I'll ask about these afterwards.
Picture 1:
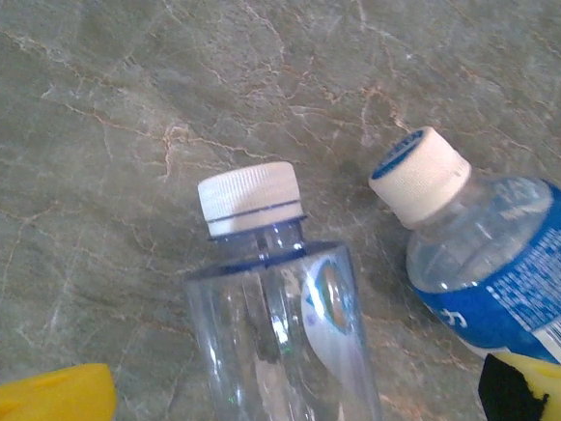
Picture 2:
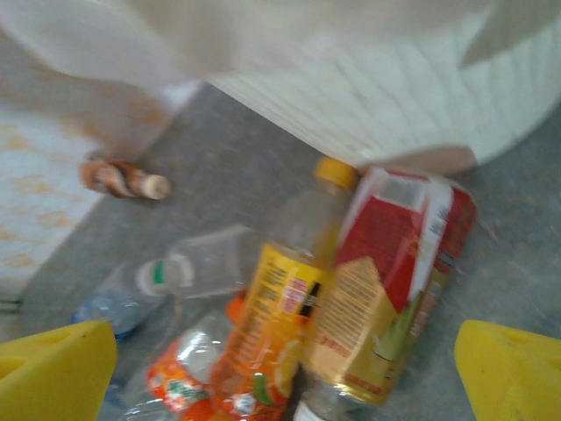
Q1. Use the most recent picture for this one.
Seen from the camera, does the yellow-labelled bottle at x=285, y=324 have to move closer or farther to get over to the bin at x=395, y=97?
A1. closer

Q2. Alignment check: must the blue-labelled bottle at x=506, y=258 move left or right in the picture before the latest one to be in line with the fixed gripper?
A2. left

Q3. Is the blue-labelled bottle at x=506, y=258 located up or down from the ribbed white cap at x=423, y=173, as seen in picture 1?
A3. down

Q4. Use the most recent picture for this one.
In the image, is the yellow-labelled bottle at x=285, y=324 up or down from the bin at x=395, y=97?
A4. down

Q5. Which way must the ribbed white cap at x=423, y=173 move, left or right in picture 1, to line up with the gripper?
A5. left

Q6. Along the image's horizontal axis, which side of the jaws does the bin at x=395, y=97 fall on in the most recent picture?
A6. right

